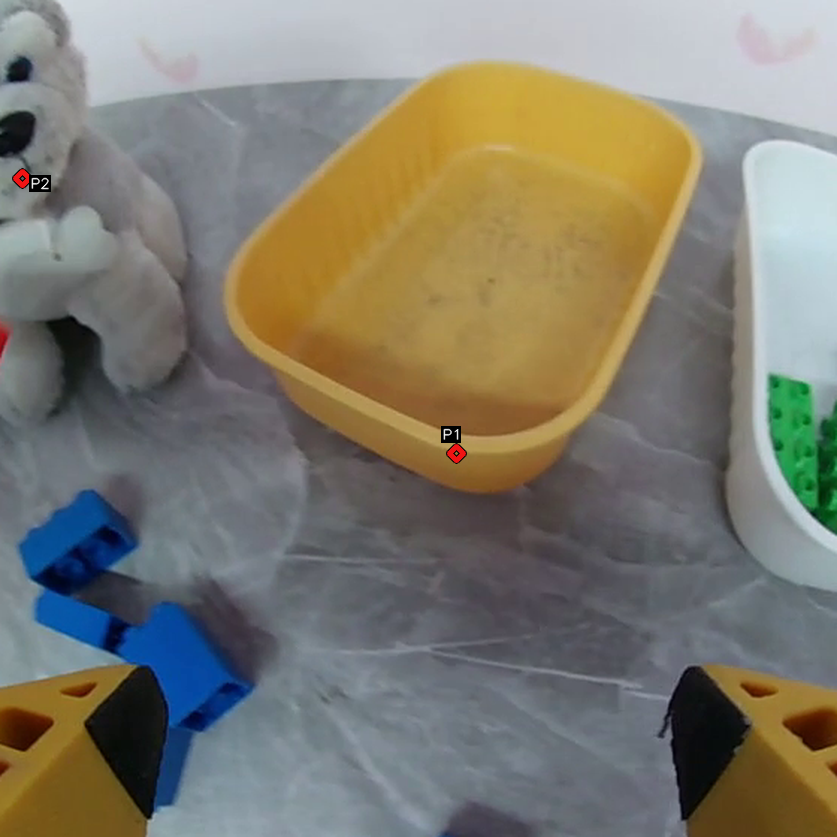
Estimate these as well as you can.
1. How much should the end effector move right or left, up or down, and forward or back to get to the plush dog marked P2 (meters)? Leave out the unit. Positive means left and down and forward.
[0.147, -0.070, 0.148]
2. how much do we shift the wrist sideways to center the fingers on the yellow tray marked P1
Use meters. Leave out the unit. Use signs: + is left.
-0.012
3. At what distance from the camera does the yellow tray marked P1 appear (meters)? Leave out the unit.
0.206
